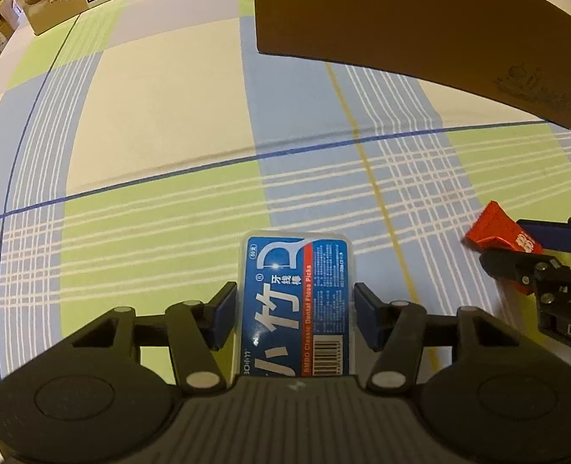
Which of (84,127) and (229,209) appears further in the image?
(84,127)

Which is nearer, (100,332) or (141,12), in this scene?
(100,332)

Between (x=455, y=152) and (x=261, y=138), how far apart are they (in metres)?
0.145

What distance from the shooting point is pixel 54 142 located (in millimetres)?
209

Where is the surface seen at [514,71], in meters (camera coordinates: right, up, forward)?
(0.195, 0.134, 0.192)

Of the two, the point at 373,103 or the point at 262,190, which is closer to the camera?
the point at 262,190

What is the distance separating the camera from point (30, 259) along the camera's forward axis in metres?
0.176

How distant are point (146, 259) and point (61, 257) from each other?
0.069 metres

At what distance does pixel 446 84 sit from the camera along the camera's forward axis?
0.233 metres

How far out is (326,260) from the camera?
0.142 metres

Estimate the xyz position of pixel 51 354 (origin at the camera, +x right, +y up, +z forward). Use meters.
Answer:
(-0.059, -0.032, 0.060)

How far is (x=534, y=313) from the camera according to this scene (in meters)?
0.164

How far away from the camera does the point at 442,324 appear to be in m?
0.090

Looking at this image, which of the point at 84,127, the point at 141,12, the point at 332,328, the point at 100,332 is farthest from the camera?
the point at 141,12

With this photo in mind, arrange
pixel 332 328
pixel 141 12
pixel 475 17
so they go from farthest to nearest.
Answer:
pixel 141 12
pixel 475 17
pixel 332 328

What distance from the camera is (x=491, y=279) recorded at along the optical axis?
0.572 ft

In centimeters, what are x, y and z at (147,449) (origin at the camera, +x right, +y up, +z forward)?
(-2.4, -3.7, 4.1)

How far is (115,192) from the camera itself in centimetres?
19.5

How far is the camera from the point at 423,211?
0.630 feet

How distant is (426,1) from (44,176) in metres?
0.318

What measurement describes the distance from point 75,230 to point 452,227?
254 millimetres

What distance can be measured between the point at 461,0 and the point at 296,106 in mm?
150

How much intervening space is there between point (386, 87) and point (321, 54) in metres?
0.061
